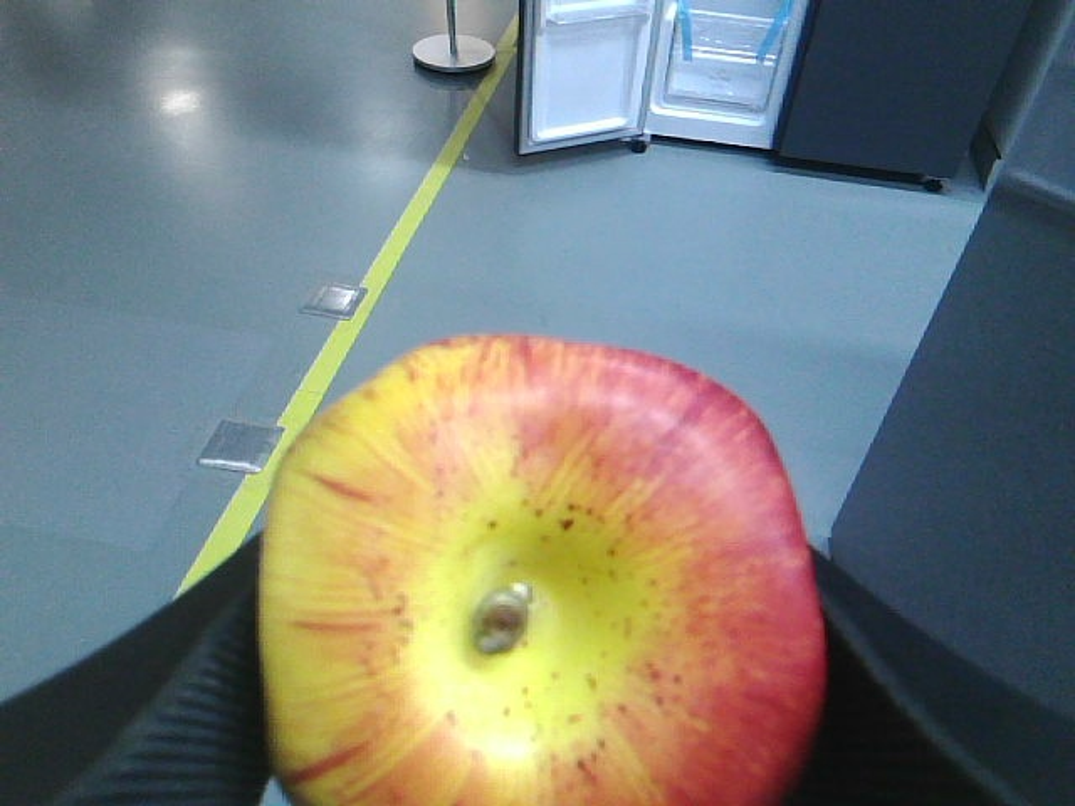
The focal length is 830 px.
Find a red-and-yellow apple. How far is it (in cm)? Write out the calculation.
Position in the image: (538, 571)
Opposite edges: (261, 570), (812, 570)
Size in the image = 812 - 261 = 551 px
Actual size ≈ 6.1 cm
Depth = focal length · actual size / size in the image = 830 · 6.1 / 551 = 9.2 cm
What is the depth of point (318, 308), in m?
1.807
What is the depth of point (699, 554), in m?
0.092
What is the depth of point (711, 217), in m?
2.143
